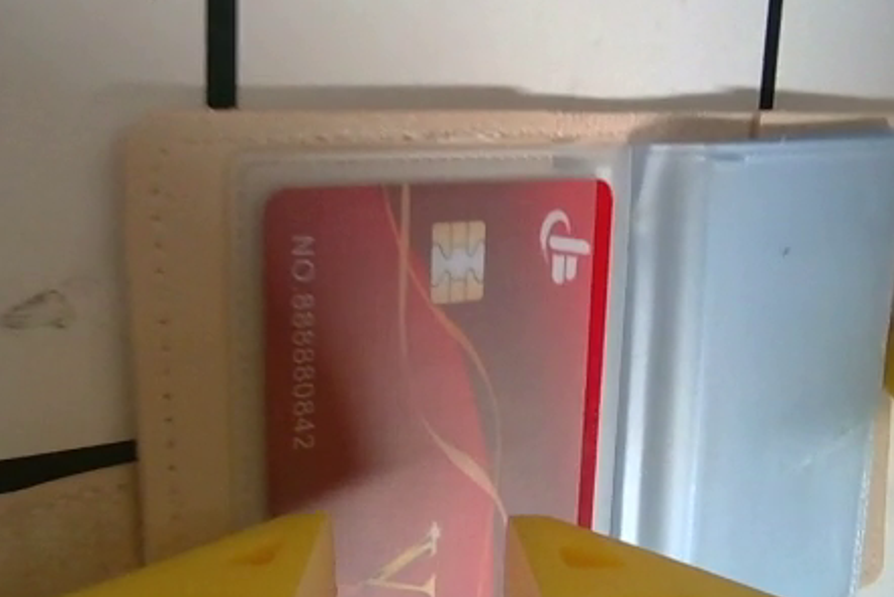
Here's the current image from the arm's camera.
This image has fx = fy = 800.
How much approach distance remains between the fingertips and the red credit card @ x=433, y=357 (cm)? ~2.2 cm
